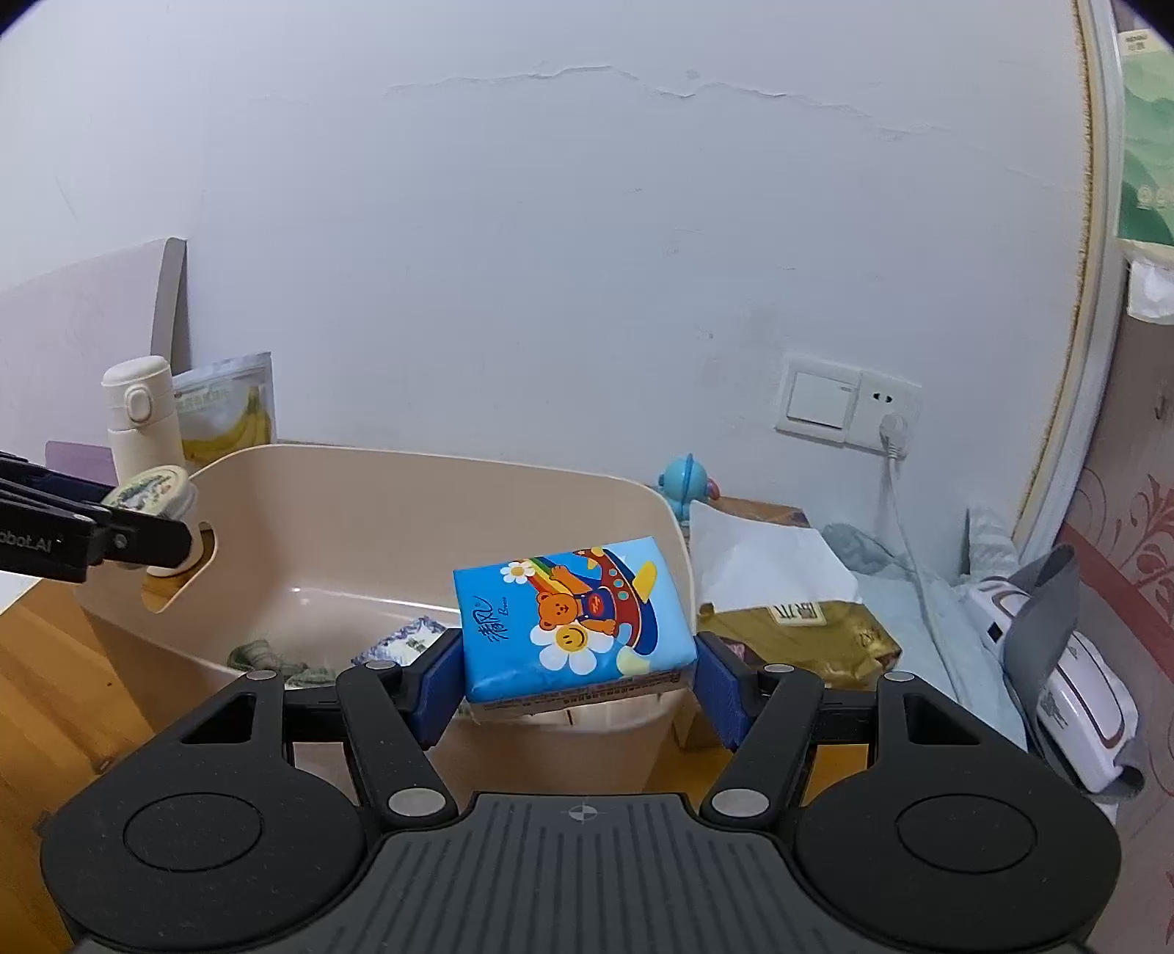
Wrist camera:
how wide would u say the blue-and-white patterned box is
Measure in centimetres. Tell me briefly.
Answer:
roughly 5.4 cm
Which of the blue toy at [682, 481] and the gold bag is the camera farther from? Answer in a sentence.
Answer:
That would be the blue toy.
